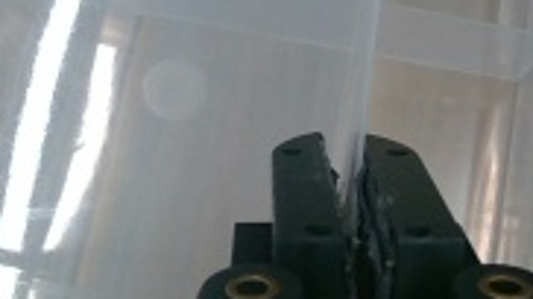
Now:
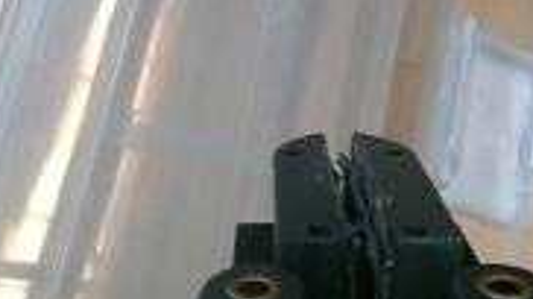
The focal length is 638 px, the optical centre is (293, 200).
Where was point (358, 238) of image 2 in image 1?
on the gripper
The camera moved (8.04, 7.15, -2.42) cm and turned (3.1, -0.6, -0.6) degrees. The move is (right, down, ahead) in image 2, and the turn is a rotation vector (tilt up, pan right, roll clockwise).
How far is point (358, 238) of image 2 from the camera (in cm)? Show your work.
Same point in image 1: it moves with the camera, so can't triangulate
Depth ≈ 10.0 cm
